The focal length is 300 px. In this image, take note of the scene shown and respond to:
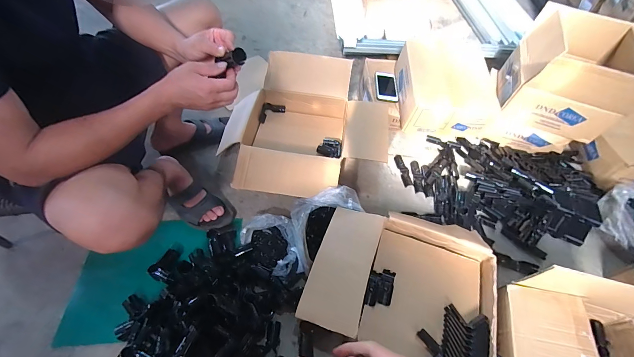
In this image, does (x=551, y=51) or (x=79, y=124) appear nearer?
(x=79, y=124)

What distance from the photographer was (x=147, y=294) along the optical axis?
747 mm

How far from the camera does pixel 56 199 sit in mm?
501

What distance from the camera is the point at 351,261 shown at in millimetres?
700

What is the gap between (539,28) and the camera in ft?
3.312

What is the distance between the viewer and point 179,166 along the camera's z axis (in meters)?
0.851

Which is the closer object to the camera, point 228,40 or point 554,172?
point 228,40

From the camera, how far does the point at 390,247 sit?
0.777 meters

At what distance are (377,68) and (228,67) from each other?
0.724 meters

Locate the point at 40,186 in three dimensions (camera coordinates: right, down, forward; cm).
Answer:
(-46.5, 1.3, 49.8)

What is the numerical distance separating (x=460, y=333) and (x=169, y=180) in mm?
807

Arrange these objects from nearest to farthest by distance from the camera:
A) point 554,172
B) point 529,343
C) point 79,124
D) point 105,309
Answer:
point 79,124 < point 529,343 < point 105,309 < point 554,172

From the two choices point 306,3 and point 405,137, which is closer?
point 405,137

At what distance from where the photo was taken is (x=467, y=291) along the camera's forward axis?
736 mm

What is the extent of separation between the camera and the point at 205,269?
0.748m

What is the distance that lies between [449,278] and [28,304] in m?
1.049

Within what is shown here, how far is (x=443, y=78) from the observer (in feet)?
3.148

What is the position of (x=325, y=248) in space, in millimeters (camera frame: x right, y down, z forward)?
(22, 173, 736)

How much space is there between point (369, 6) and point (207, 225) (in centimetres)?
158.0

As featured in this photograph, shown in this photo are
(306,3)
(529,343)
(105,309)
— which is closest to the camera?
(529,343)

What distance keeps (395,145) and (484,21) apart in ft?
3.381

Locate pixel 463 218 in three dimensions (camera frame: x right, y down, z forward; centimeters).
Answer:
(44.7, 12.2, 90.5)

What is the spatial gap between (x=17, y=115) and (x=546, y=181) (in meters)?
1.314
